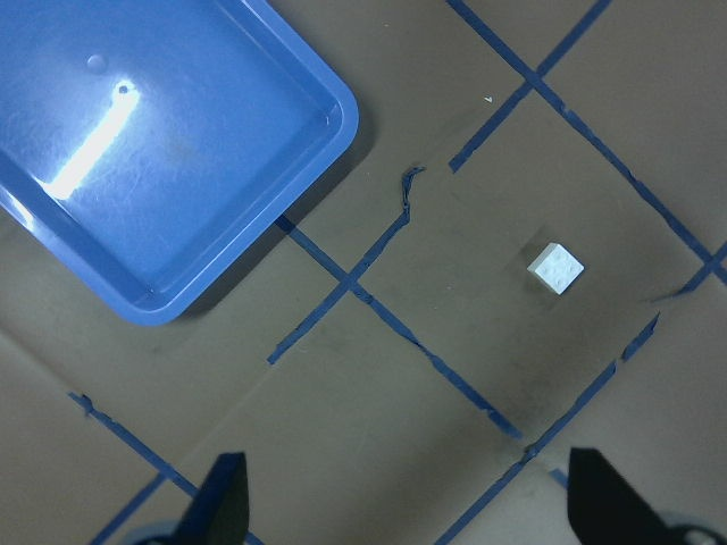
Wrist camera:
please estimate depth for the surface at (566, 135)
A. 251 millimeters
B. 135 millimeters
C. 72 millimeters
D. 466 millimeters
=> D
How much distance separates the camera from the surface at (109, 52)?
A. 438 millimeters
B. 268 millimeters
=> A
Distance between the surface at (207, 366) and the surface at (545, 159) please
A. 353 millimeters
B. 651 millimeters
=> A
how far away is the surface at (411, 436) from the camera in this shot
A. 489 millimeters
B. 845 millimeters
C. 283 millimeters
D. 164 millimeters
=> A
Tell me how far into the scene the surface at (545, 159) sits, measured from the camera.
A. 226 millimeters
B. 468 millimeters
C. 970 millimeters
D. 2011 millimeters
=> B
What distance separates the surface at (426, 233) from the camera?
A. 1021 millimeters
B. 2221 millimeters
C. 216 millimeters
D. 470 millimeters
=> D
